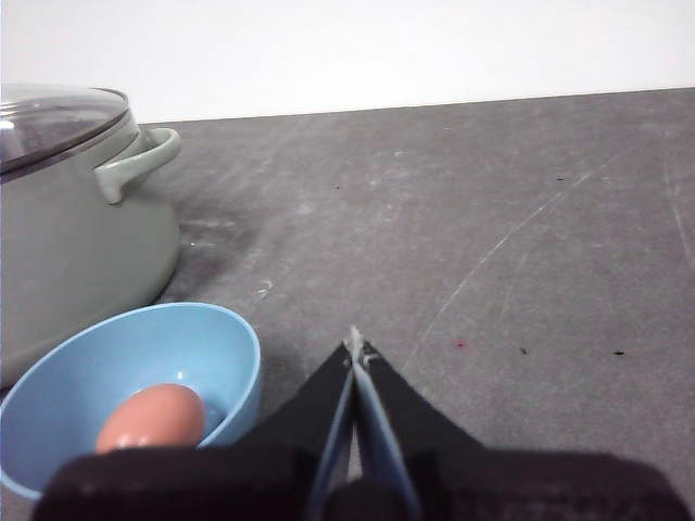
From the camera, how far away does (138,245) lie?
33.4 centimetres

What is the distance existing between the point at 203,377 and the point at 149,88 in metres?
0.68

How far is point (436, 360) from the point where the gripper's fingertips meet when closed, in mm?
176

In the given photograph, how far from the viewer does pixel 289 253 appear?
0.43 meters

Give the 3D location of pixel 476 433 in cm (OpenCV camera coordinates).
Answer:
(6.2, 9.0, 25.3)

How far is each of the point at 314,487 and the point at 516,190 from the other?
1.451 ft

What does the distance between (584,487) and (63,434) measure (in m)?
0.27

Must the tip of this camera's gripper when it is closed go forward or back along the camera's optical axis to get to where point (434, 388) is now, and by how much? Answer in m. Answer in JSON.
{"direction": "forward", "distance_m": 0.146}

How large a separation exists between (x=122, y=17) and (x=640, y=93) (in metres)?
0.76

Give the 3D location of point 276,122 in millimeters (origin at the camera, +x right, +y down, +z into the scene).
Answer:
(-125, -215, 770)

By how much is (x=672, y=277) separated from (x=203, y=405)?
314 mm

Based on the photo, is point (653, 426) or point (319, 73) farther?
point (319, 73)

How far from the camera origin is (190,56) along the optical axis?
770 mm

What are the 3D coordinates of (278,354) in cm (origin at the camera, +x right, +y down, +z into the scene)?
(-5.1, 6.3, 32.1)

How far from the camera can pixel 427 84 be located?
731 mm

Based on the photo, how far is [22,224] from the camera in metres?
0.27

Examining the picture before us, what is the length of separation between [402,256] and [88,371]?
235 mm

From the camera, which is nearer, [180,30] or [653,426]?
[653,426]

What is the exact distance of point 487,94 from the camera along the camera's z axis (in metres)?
0.72

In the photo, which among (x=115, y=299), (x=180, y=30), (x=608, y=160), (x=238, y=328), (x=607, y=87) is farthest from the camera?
(x=180, y=30)

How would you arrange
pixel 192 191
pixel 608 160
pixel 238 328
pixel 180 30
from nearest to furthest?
pixel 238 328 < pixel 608 160 < pixel 192 191 < pixel 180 30

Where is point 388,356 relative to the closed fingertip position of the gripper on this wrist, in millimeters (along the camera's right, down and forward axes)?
(20, 35, 172)

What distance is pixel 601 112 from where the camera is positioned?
0.63 metres

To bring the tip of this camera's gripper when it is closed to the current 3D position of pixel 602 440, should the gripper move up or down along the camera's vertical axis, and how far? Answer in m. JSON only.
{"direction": "down", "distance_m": 0.063}

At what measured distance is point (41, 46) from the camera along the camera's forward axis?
0.80 m

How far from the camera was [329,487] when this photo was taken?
9.0cm
